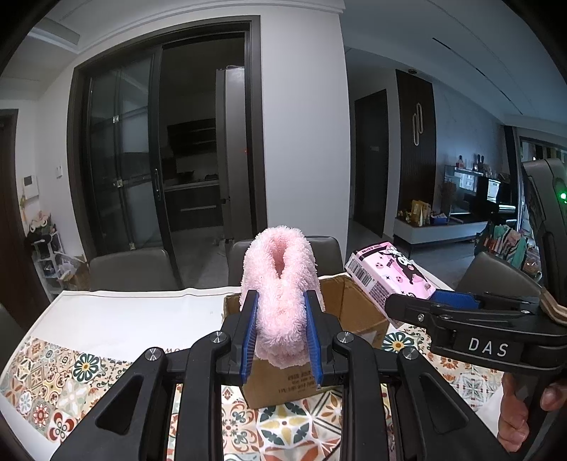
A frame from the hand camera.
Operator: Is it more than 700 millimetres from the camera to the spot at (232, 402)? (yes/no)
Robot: no
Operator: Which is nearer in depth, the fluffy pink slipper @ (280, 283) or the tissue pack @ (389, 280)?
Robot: It looks like the fluffy pink slipper is nearer.
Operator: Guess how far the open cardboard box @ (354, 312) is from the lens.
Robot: It's 378 millimetres away.
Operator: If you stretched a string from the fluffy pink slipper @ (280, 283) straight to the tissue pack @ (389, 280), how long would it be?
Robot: Around 86 millimetres.
